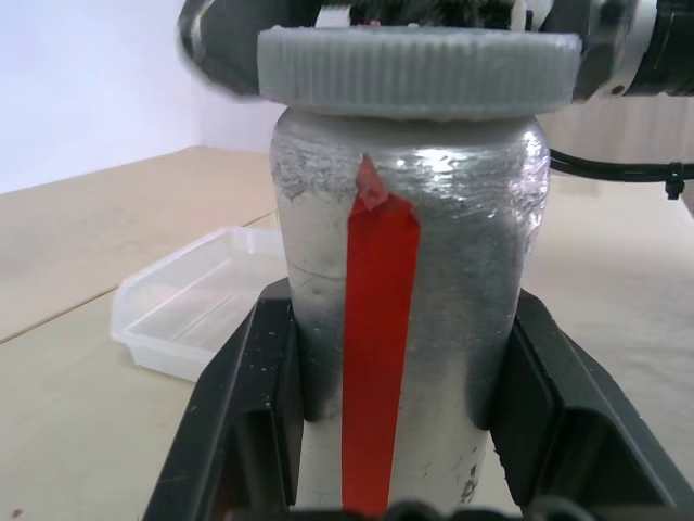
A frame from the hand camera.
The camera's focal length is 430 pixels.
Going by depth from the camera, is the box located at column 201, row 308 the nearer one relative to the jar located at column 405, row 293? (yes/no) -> No.
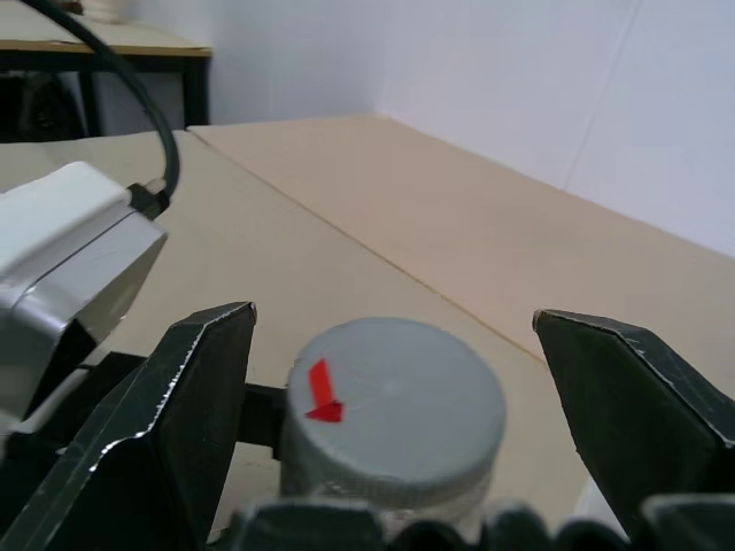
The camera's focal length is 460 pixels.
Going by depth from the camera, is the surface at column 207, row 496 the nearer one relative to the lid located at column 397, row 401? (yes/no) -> Yes.
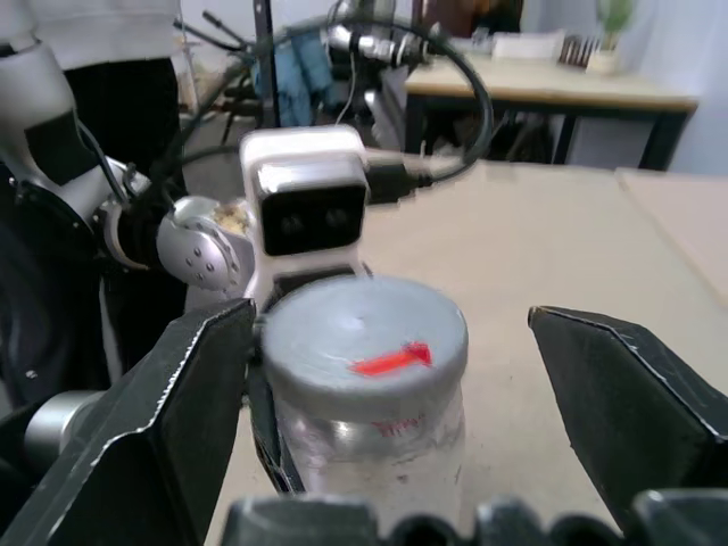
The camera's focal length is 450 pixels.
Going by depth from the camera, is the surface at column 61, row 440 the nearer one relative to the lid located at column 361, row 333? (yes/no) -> No.
